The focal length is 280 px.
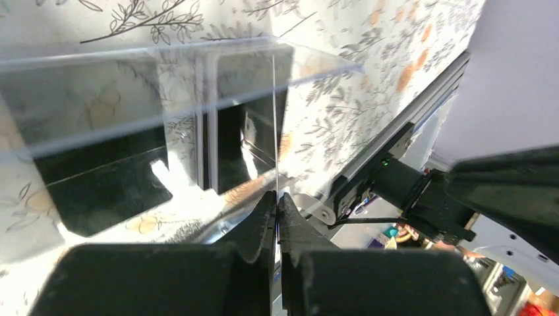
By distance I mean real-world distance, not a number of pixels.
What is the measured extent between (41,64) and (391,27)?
10.73 inches

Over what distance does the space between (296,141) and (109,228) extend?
0.509 feet

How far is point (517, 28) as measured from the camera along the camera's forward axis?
18.06 inches

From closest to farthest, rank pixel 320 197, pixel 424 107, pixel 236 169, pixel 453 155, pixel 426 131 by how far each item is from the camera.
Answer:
pixel 236 169 → pixel 320 197 → pixel 424 107 → pixel 426 131 → pixel 453 155

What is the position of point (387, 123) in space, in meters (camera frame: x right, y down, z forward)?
(0.149, -0.053, 0.395)

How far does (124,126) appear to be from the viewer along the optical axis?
134 millimetres

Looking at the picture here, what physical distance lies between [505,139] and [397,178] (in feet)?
1.189

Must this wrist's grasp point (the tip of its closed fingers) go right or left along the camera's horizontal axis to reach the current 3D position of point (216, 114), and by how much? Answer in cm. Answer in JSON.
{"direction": "left", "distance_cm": 3.6}

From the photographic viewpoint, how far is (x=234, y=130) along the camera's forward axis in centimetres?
18.6

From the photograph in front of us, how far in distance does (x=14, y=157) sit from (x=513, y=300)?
455.1 centimetres

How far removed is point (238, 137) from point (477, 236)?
31.4 centimetres

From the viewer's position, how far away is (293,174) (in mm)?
276

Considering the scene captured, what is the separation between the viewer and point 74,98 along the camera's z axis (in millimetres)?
114

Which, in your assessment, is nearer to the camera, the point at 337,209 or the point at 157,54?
the point at 157,54

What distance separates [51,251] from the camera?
14.0 centimetres

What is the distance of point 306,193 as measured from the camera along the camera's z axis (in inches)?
12.60

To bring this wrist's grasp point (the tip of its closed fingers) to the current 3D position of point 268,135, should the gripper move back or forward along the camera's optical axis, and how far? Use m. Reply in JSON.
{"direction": "forward", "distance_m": 0.067}

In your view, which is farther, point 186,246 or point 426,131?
point 426,131

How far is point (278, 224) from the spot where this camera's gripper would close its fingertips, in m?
0.050

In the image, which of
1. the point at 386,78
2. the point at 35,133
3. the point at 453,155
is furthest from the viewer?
the point at 453,155

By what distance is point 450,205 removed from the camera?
0.354 m

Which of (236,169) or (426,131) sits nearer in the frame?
(236,169)

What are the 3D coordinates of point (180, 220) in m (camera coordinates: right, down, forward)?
(-0.069, 0.042, 0.196)

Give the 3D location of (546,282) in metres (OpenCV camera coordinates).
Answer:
(0.274, 0.126, 0.290)

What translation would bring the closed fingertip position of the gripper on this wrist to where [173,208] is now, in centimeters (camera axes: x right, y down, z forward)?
(-6.8, 1.2, 3.5)

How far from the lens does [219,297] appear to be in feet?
0.105

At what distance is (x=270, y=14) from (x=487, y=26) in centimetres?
50.7
